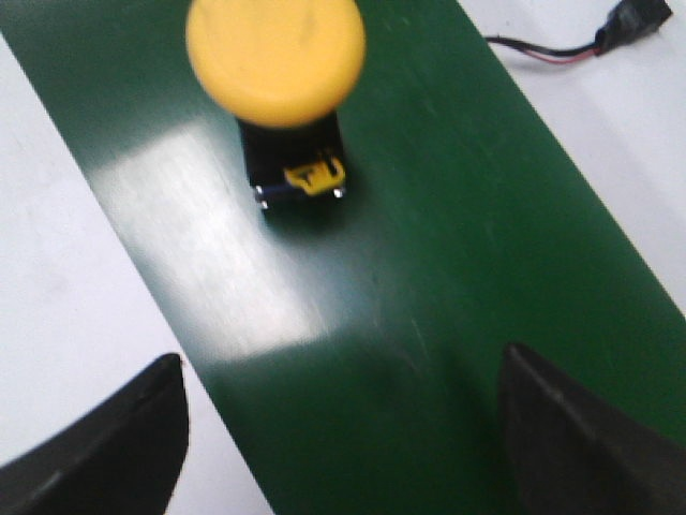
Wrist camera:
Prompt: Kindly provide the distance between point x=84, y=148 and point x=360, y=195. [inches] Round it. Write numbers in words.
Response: four inches

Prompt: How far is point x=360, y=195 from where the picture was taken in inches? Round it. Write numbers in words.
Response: seven inches

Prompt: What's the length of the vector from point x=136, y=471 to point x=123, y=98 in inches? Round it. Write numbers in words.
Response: six inches

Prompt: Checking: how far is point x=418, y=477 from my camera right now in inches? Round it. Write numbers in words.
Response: seven inches

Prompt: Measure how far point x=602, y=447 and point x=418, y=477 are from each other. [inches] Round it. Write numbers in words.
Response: four inches

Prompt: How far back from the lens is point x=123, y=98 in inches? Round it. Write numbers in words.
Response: seven inches

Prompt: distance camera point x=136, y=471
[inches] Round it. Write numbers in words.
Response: four inches

